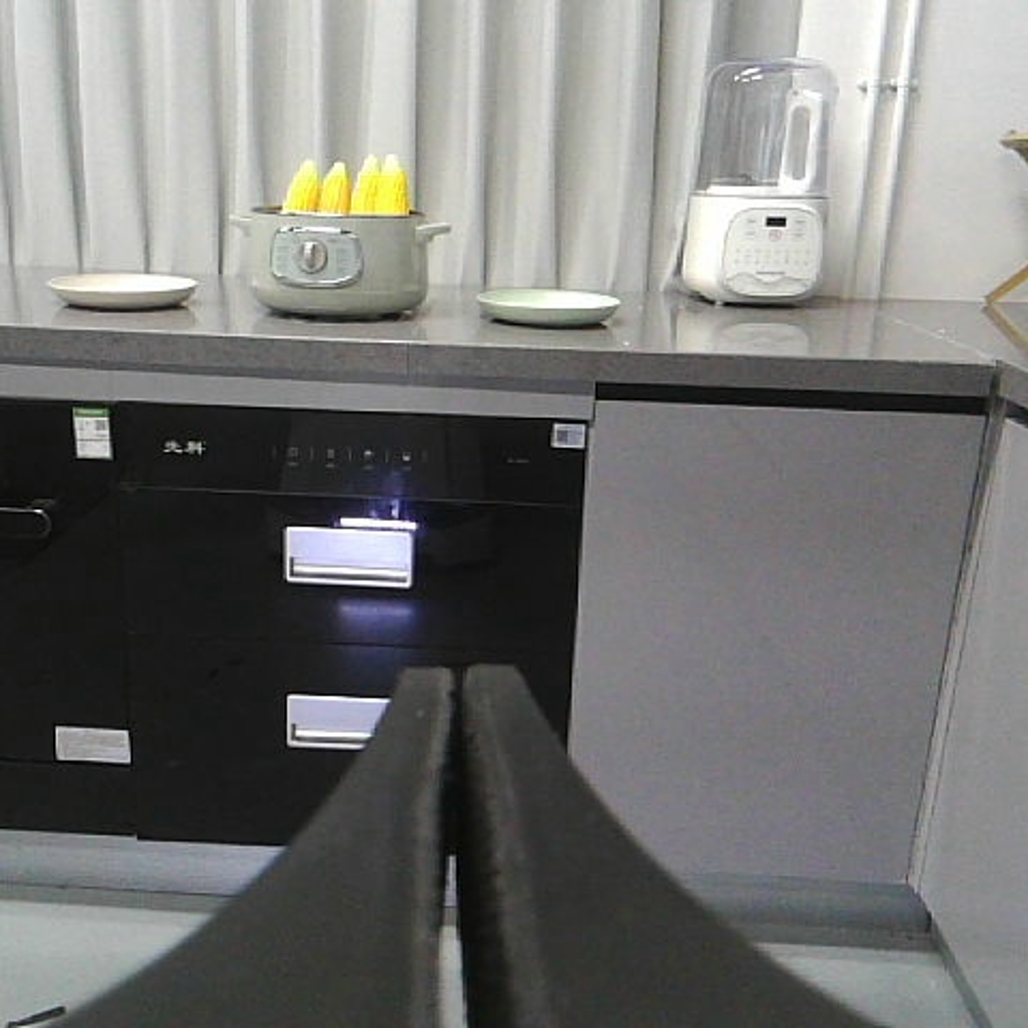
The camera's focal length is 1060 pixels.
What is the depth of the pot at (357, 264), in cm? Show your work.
Actual size ≈ 23.6 cm
Edges: (248, 261), (428, 266)
Size in the image = sqrt((428 - 248)^2 + (266 - 261)^2) = 180 px
Depth = focal length * actual size / size in the image = 1060 * 23.6 / 180 = 139.0 cm
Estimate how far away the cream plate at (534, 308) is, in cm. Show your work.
Actual size ≈ 17.5 cm
Edges: (482, 308), (615, 308)
Size in the image = 615 - 482 = 133 px
Depth = focal length * actual size / size in the image = 1060 * 17.5 / 133 = 139.5 cm
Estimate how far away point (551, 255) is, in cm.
182.1
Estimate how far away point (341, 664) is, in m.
1.396
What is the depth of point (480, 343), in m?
1.259
